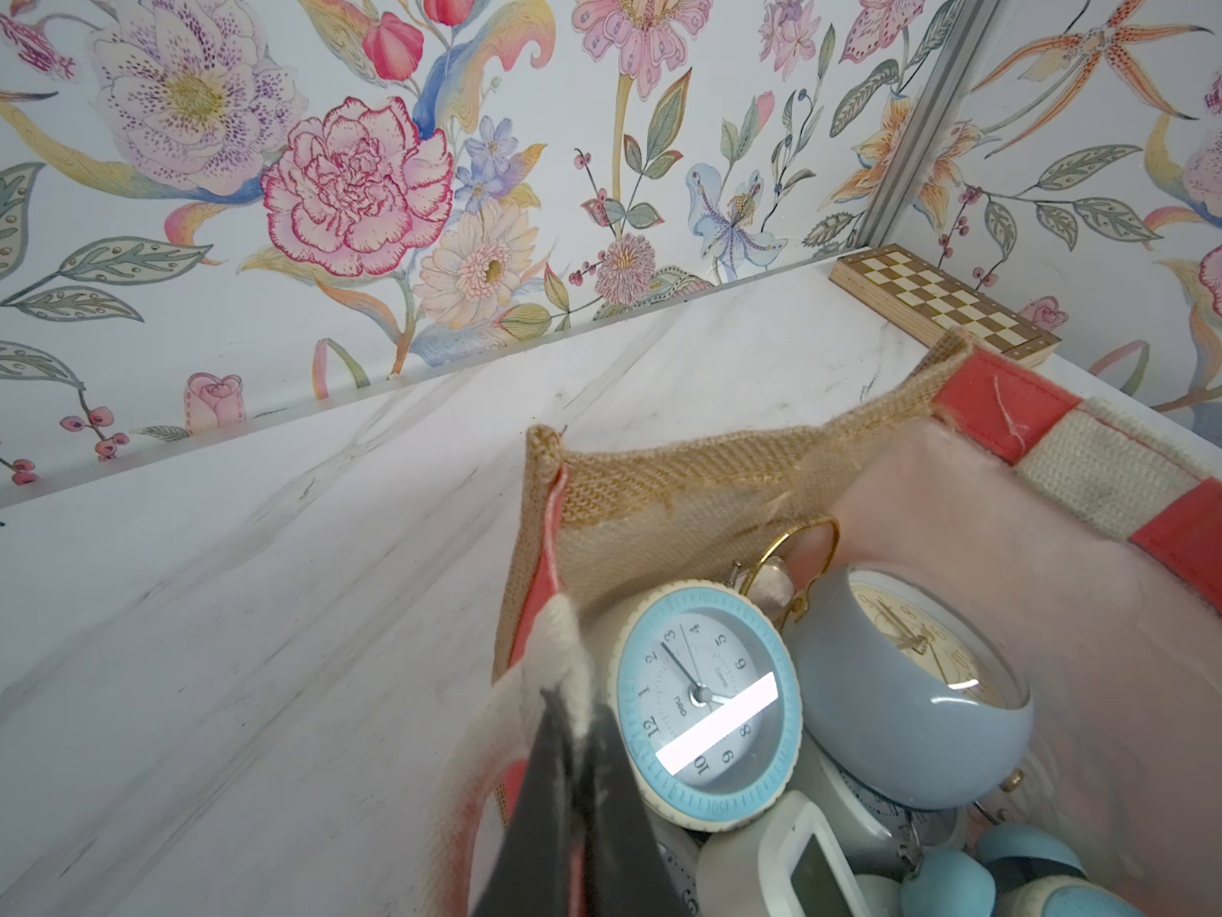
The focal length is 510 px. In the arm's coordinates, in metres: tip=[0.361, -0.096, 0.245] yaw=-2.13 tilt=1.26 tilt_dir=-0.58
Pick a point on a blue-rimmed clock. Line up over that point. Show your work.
Blue-rimmed clock: at (703, 698)
Spot straight below the gripper: (548, 903)
Offset right in the picture ≈ 0.053 m
Offset up in the picture ≈ 0.042 m
Picture right, in the arm's axes = (cos(yaw), sin(yaw)) = (cos(-2.13), sin(-2.13)) = (-0.531, -0.848)
Picture up, in the arm's axes = (-sin(yaw), cos(yaw)) = (0.848, -0.531)
Move = offset right × picture right + offset up × picture up = 0.053 × (-0.531, -0.848) + 0.042 × (0.848, -0.531) = (0.007, -0.067) m
Target = tip + move = (0.361, -0.096) + (0.007, -0.067) = (0.368, -0.163) m
Distance to move = √(0.007² + (-0.067)²) = 0.067 m
Lined up to begin with (within 0.02 m)? 0.067 ≥ 0.02, so no
